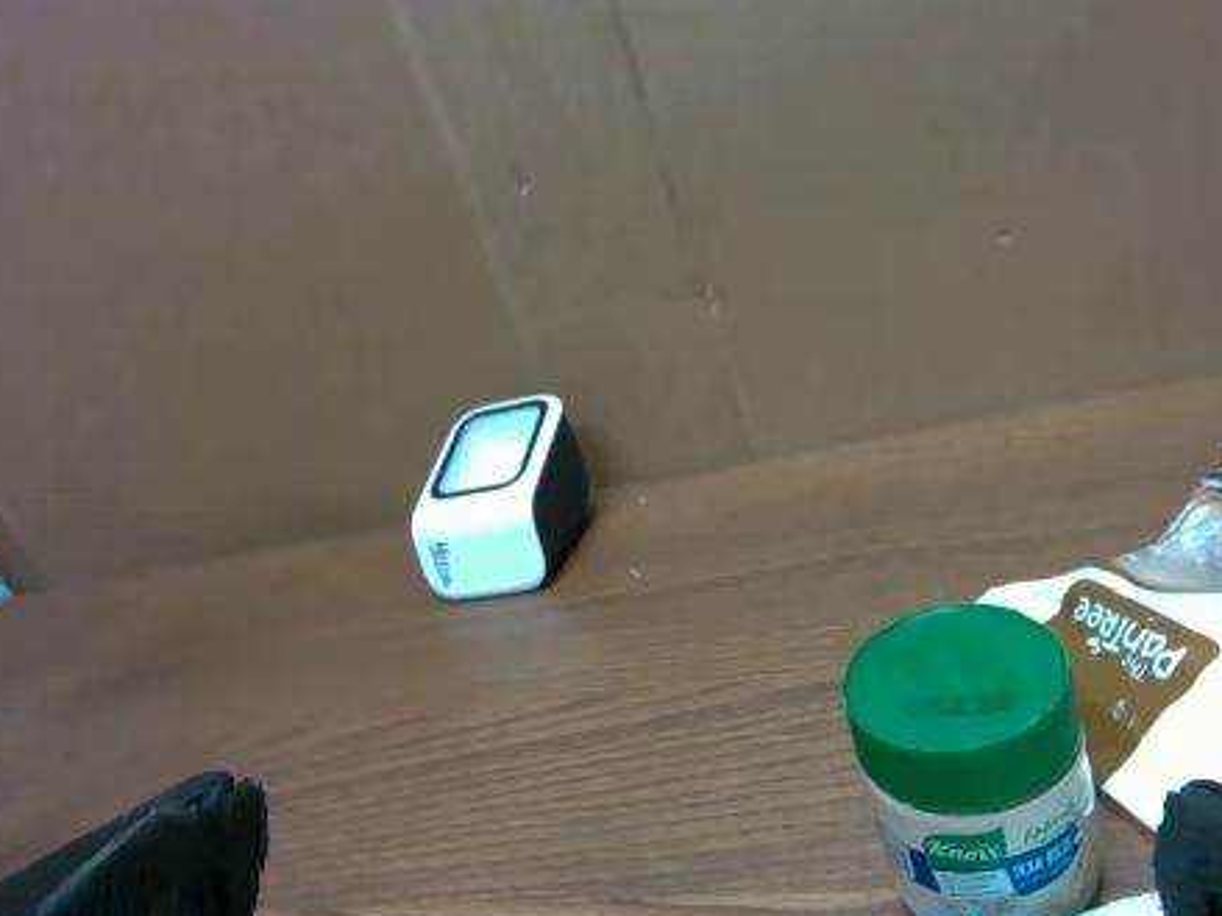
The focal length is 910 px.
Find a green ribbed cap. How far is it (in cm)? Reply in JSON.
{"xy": [956, 686], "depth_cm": 25.5}
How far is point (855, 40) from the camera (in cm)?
52.4
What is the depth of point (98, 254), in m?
0.713
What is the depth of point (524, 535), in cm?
55.6
